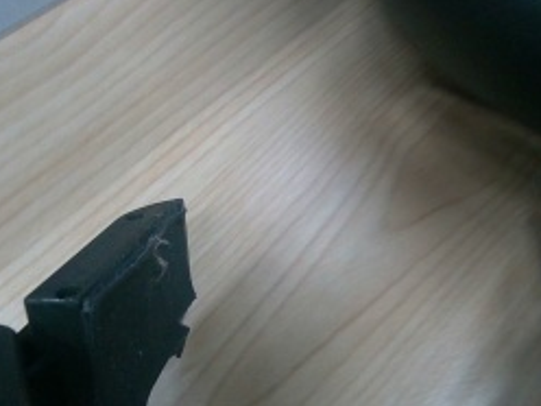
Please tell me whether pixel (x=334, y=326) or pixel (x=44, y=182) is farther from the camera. pixel (x=44, y=182)
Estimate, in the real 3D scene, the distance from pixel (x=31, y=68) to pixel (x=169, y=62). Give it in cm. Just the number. 4.3
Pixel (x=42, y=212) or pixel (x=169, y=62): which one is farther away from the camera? pixel (x=169, y=62)
